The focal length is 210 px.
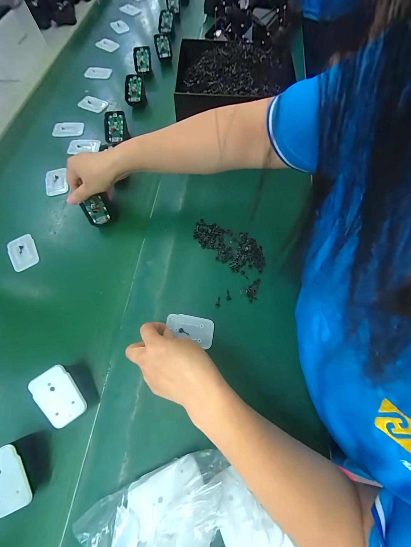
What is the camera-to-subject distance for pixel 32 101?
0.50 metres

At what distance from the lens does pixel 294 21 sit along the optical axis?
1.982ft

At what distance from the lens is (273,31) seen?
21.98 inches

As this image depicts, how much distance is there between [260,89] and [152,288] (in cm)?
42.2

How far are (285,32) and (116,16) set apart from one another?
0.51m

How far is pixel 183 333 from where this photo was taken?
0.30 m

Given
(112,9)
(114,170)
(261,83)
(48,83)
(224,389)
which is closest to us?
(224,389)

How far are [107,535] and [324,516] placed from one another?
0.676 feet

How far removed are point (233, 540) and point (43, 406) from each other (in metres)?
0.25

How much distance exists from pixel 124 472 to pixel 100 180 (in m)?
0.39

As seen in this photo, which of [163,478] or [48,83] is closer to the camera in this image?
[163,478]

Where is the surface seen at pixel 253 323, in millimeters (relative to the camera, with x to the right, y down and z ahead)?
(74, 78, 318)

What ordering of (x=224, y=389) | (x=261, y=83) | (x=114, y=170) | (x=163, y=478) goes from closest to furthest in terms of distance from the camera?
(x=224, y=389), (x=163, y=478), (x=114, y=170), (x=261, y=83)

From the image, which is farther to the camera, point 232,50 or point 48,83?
point 48,83

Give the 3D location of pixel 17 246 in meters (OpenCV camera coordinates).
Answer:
(-0.333, -0.047, 0.369)

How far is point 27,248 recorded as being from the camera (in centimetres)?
36.9

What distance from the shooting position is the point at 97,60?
577mm

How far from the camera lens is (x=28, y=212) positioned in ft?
1.70

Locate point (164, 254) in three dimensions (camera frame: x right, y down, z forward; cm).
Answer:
(-6.9, -3.1, 35.4)

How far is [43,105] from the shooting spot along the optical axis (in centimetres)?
50.4

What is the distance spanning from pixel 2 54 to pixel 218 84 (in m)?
0.56

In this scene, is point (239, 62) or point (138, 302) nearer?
point (138, 302)

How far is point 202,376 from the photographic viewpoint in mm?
203
